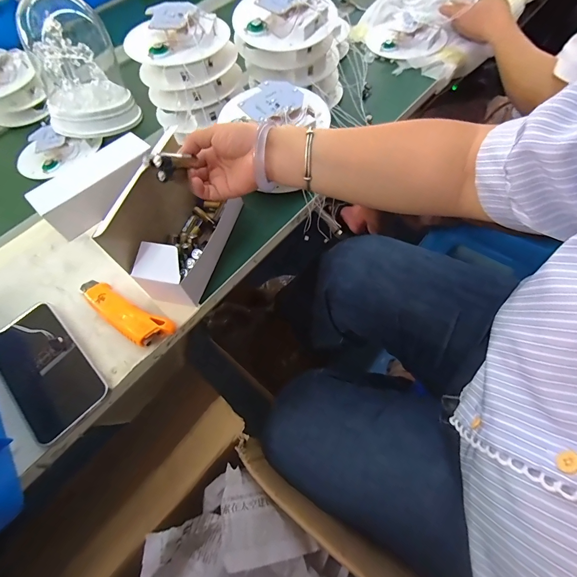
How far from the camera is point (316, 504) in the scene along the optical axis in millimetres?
444

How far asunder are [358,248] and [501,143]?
23.1cm

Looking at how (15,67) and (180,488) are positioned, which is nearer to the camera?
(180,488)

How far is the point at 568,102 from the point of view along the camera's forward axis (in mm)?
202

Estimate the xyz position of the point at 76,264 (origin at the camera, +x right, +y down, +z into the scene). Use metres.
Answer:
(-0.285, -0.033, 0.430)

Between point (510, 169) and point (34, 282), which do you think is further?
point (34, 282)

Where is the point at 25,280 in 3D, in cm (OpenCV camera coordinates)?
(-34.4, -1.1, 41.9)

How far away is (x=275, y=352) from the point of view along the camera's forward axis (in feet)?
2.858

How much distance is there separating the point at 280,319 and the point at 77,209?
1.799 ft

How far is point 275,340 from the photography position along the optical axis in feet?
2.866

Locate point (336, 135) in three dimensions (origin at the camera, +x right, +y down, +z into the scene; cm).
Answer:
(4.7, -15.0, 31.5)

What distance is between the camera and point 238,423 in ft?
1.462

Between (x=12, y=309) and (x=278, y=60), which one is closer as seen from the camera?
(x=12, y=309)

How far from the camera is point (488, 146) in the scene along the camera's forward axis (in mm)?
261

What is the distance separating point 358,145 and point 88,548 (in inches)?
21.46

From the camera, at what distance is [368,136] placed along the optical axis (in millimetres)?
311

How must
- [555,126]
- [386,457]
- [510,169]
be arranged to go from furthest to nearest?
1. [386,457]
2. [510,169]
3. [555,126]

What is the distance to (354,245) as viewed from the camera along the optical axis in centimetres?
47.0

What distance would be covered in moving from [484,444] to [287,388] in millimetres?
365

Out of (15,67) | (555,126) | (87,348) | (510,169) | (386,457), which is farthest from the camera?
(15,67)

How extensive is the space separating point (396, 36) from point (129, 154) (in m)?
0.538

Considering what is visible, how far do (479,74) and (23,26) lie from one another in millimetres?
901

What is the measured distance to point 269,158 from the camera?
32.6 cm
